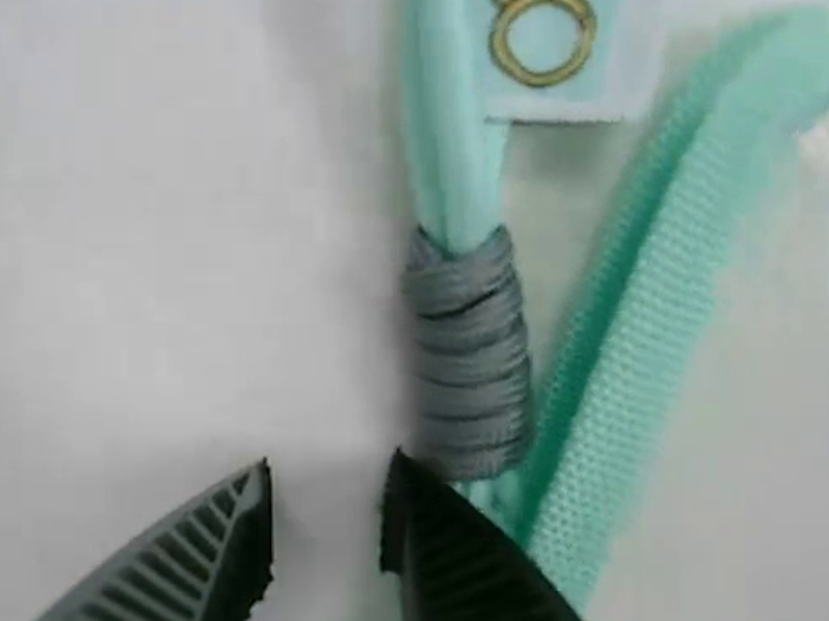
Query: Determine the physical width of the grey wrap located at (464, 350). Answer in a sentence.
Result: The real width of the grey wrap located at (464, 350) is roughly 2.0 cm.
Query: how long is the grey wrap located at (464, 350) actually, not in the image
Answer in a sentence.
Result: The estimate for the length of the grey wrap located at (464, 350) is 4.0 cm.
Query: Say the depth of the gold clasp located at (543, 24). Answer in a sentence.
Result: From the viewpoint of this photo, the gold clasp located at (543, 24) is 11.5 cm away.
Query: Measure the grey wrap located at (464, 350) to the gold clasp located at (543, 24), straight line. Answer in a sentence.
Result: The distance from the grey wrap located at (464, 350) to the gold clasp located at (543, 24) is 5.2 cm.
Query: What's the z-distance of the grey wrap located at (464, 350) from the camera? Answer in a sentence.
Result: Seen from the camera, the grey wrap located at (464, 350) lies at a depth of 12.7 cm.
